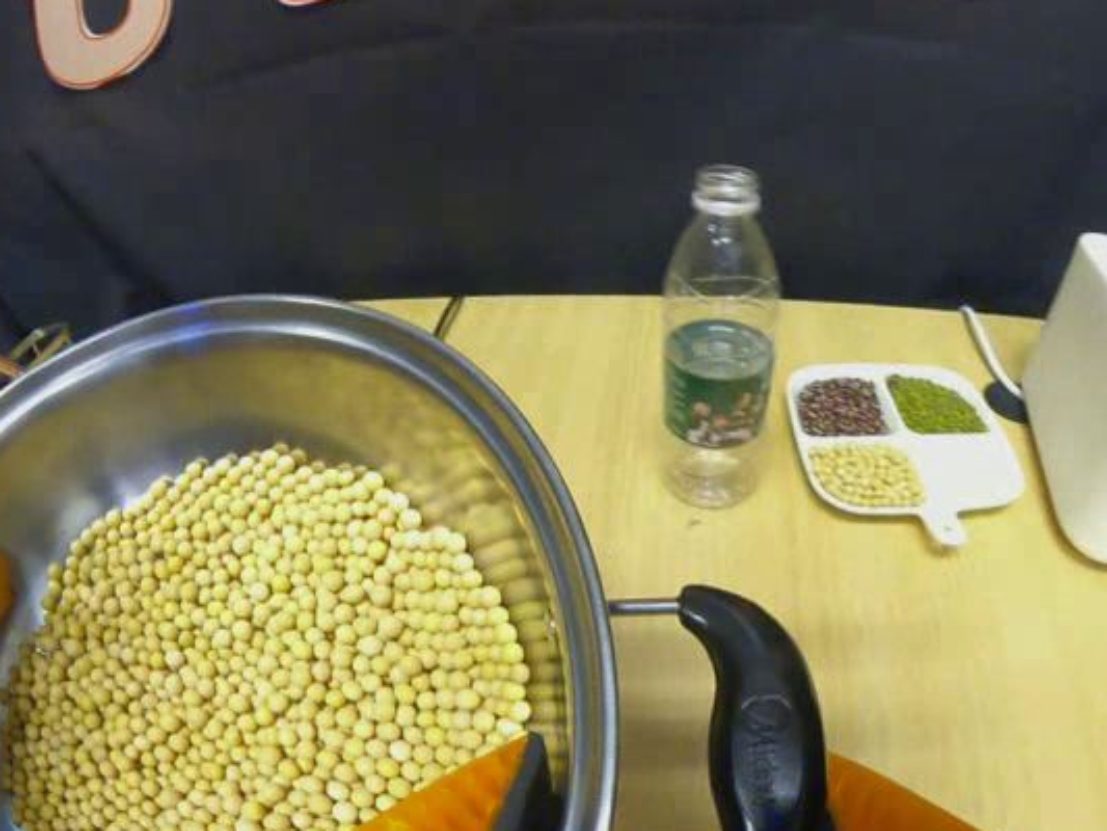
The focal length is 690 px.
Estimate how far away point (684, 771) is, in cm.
30.8
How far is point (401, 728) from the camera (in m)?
0.17
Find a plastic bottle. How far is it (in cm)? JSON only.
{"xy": [719, 289], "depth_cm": 29.3}
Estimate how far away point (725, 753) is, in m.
0.12
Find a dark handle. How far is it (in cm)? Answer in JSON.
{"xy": [767, 730], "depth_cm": 11.5}
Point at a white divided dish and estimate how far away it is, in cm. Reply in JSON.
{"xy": [968, 466], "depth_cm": 41.8}
